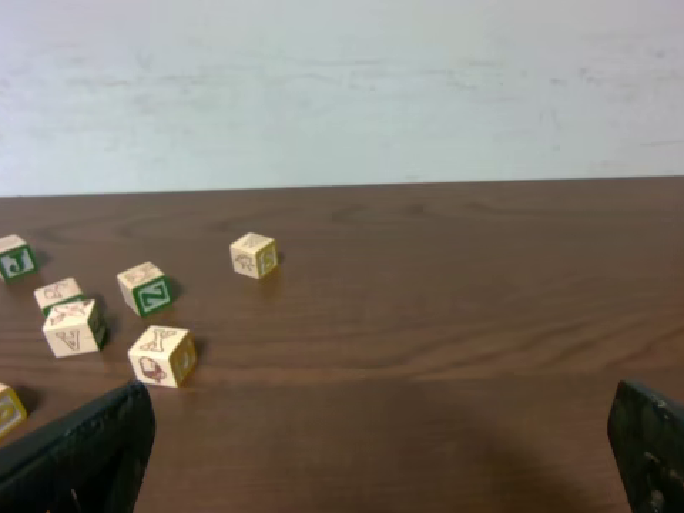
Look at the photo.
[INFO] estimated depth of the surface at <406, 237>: 49 cm
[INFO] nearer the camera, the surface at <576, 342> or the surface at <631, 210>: The surface at <576, 342>
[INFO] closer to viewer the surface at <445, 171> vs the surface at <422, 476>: The surface at <422, 476>
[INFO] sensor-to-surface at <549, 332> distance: 36 cm
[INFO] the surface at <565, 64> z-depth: 55 cm
